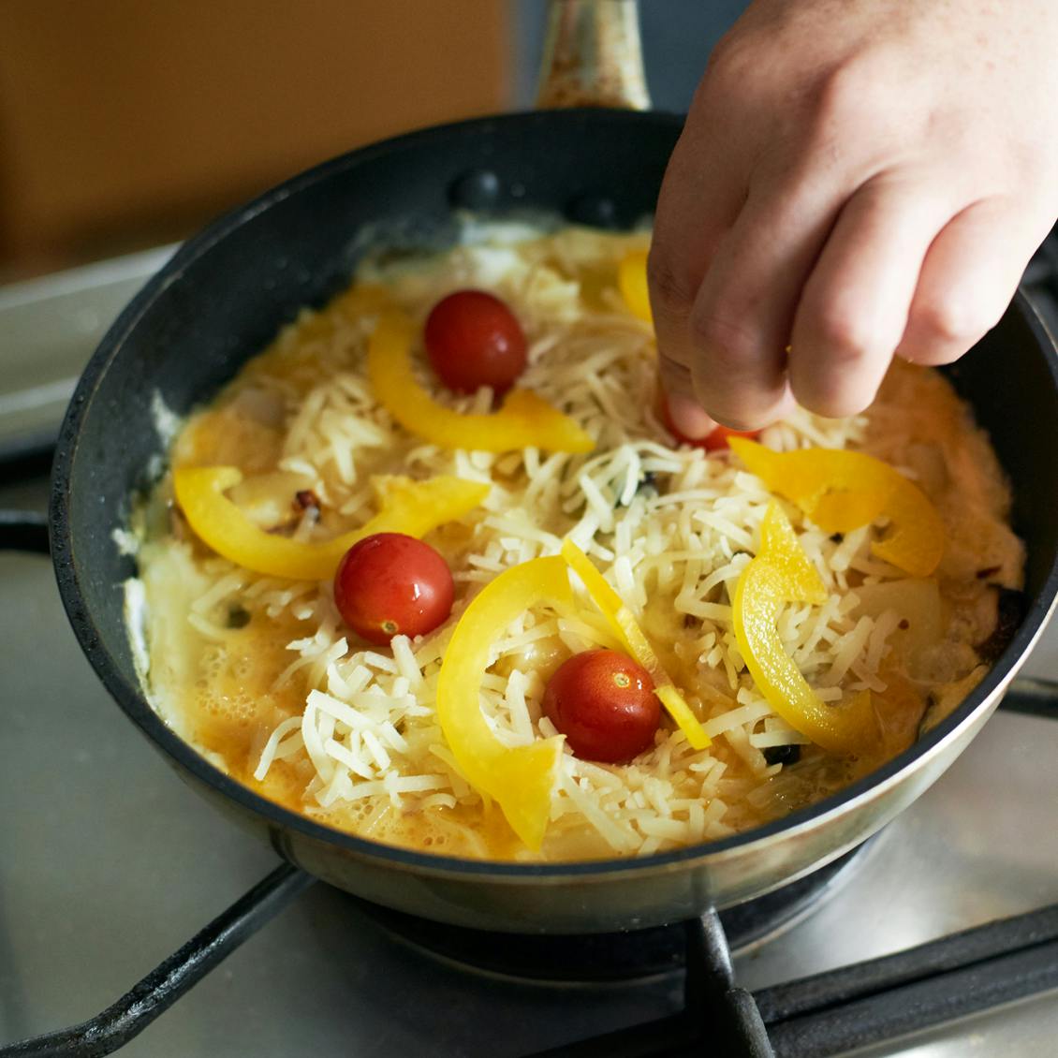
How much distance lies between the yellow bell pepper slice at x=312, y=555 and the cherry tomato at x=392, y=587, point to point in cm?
3.8 centimetres

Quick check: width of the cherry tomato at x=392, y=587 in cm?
2.5 centimetres

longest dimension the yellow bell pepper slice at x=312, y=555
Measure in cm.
6.8 centimetres

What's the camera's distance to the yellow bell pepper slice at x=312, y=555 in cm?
44.1 centimetres

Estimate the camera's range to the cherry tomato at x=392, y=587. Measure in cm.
41.0 centimetres

